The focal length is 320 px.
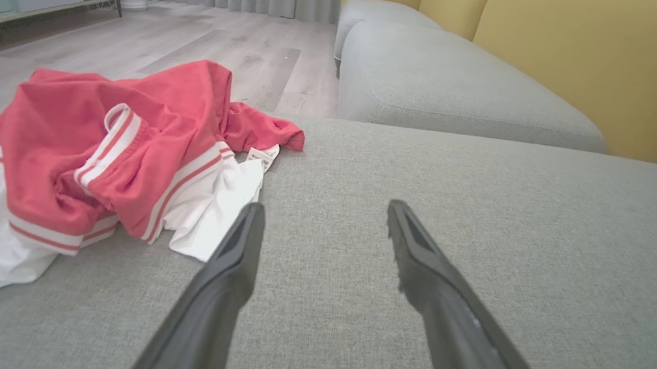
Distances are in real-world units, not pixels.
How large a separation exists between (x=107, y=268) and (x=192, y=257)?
2.13 inches

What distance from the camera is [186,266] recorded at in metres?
0.214

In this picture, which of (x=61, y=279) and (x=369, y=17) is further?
(x=369, y=17)

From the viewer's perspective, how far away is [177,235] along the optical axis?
22.7cm

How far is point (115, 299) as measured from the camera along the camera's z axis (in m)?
0.190

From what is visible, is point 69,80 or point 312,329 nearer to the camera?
point 312,329

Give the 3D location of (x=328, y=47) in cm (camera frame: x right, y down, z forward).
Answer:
(0.2, -108.7, 250.8)

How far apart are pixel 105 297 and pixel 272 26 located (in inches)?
124.49

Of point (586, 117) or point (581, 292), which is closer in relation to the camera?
point (581, 292)

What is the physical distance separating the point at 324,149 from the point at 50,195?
0.248 metres

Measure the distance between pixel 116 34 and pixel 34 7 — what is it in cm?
44.5

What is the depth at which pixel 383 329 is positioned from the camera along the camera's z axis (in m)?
0.195

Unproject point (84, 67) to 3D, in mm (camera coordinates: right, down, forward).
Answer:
(-1185, -571, 1483)

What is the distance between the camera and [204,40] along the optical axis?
7.187 ft

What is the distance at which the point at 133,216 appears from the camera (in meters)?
0.198

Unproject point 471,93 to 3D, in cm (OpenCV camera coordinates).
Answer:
(31.6, -20.3, 70.4)

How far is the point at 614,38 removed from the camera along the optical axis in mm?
748

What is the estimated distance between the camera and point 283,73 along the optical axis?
1820 mm

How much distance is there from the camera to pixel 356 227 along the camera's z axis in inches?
10.15

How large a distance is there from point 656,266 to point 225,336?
0.361 metres

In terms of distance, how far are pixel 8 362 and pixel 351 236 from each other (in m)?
0.216

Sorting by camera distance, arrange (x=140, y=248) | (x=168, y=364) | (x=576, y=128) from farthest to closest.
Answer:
(x=576, y=128)
(x=140, y=248)
(x=168, y=364)

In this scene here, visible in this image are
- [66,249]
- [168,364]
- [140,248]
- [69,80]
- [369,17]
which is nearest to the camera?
[168,364]
